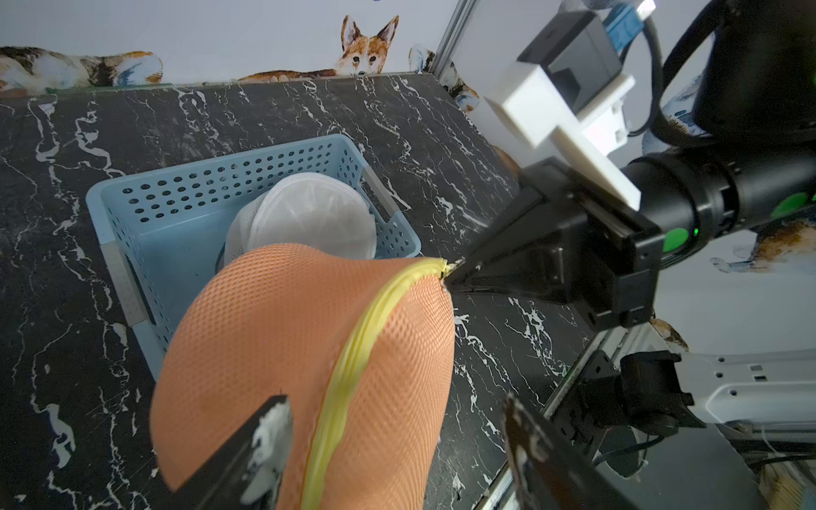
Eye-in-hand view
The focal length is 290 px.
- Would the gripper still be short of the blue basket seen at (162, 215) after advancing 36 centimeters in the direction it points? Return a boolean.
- false
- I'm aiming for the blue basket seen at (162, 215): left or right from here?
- left
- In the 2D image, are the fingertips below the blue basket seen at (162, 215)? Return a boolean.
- true
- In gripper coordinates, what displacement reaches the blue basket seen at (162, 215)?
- left 27.1 centimeters, then down 2.7 centimeters, then forward 24.7 centimeters
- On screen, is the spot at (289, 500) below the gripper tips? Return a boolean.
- true
